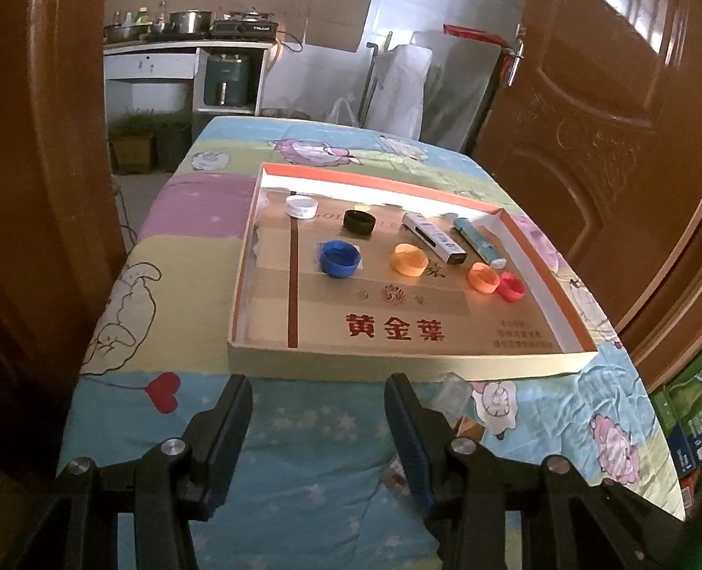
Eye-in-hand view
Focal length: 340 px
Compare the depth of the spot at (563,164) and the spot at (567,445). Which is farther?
The spot at (563,164)
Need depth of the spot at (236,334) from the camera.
17.6 centimeters
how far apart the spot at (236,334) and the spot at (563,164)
88.7 centimeters
